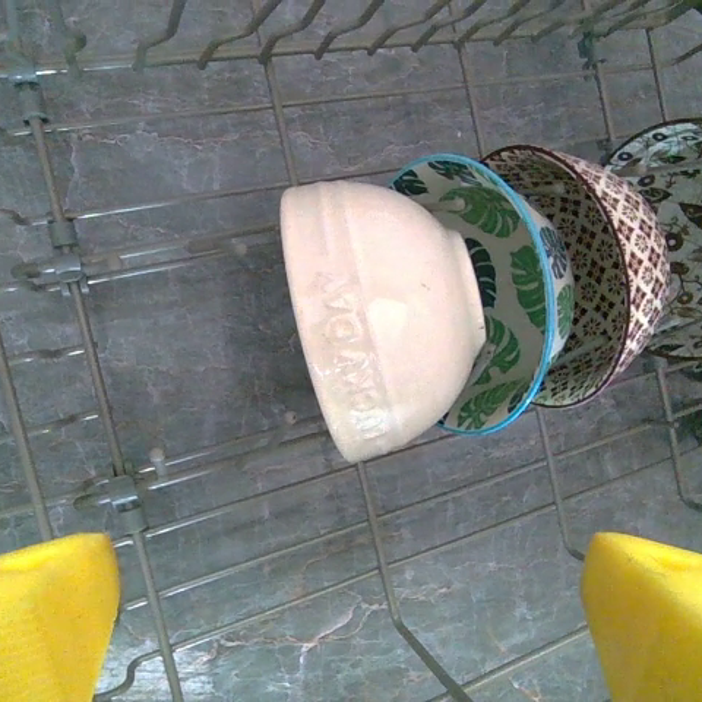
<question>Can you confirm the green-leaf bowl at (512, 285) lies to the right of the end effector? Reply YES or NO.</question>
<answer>YES</answer>
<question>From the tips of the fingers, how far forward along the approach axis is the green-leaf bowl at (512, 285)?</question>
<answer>19.0 cm forward.</answer>
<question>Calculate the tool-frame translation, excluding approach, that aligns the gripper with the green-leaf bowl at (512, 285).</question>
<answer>7.8 cm right and 2.1 cm down.</answer>
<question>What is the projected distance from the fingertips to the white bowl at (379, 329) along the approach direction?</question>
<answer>Approx. 10.2 cm.</answer>
